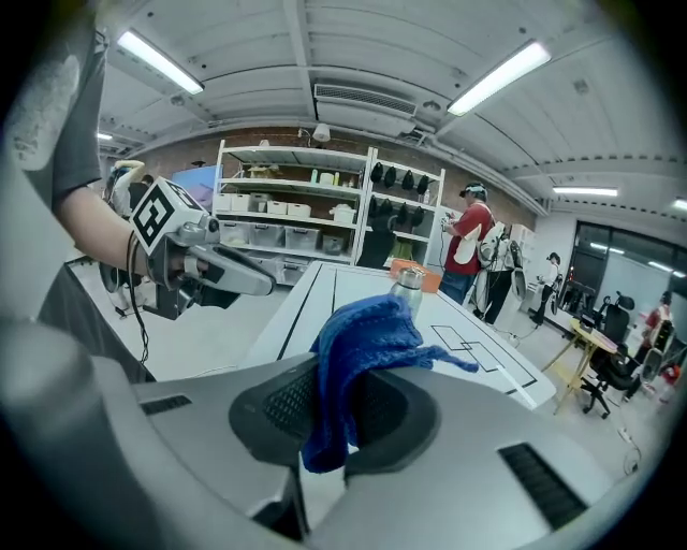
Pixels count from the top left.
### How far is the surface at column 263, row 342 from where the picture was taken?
Approximately 24.9cm

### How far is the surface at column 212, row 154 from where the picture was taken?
Approximately 211.4cm

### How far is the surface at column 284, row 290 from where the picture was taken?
Approximately 227.4cm

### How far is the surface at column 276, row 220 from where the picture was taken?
Approximately 222.1cm

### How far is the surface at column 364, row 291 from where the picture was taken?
Approximately 54.6cm

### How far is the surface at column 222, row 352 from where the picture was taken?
Approximately 106.4cm

